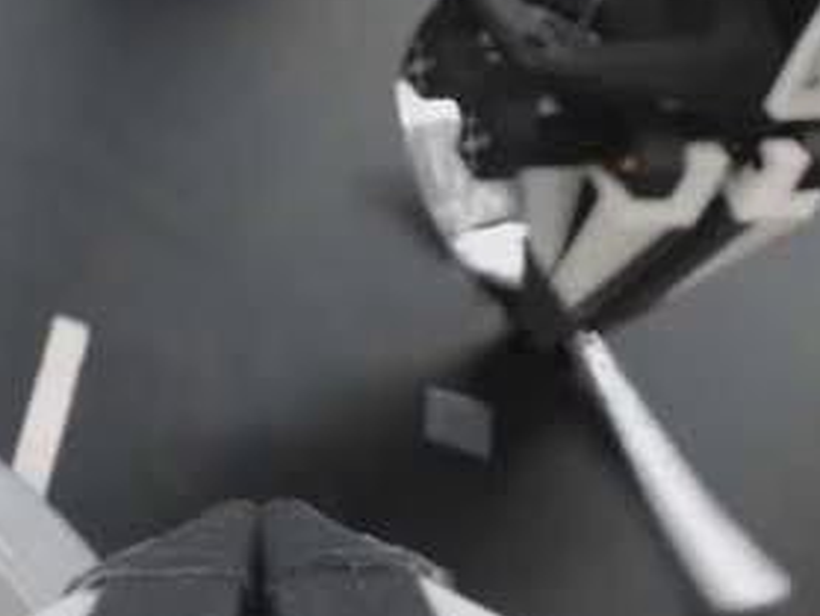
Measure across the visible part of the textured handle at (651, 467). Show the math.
Physical span ≈ 7.0 cm
Edge pixels: (578, 373), (765, 612)
Span in the image = √((765 - 578)² + (612 - 373)²) = 303 px
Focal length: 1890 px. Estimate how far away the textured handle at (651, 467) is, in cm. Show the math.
Depth = focal length × physical span / span in the image = 1890 × 7.0 / 303 = 43.7 cm
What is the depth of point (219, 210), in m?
0.435
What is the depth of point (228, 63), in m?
0.466
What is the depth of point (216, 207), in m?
0.434
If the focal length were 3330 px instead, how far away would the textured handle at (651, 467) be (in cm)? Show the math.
Depth = focal length × physical span / span in the image = 3330 × 7.0 / 303 = 76.9 cm
